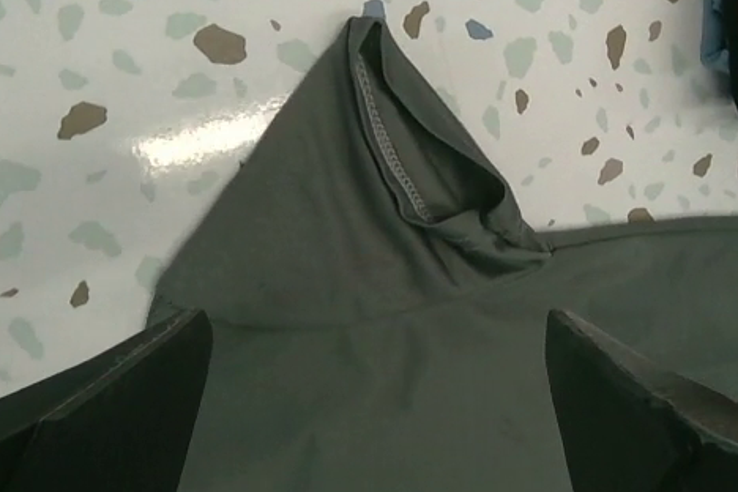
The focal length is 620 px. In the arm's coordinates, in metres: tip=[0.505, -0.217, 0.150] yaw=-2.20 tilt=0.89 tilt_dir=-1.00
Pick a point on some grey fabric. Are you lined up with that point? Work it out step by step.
Grey fabric: pixel (376, 451)
Spot straight below the gripper: (263, 269)
Error right in the image ≈ 0.054 m
Error up in the image ≈ -0.092 m
Image right, in the arm's axes = (cos(yaw), sin(yaw)) = (cos(-2.20), sin(-2.20)) = (-0.589, -0.808)
Image up, in the arm's axes = (-sin(yaw), cos(yaw)) = (0.808, -0.589)
Move = error right × image right + error up × image up = 0.054 × (-0.589, -0.808) + (-0.092) × (0.808, -0.589) = (-0.106, 0.011) m
New position = tip + move = (0.505, -0.217) + (-0.106, 0.011) = (0.399, -0.206) m
Distance to move = √((-0.106)² + 0.011²) = 0.107 m
Lined up (within 0.02 m)? 0.107 ≥ 0.02, so no
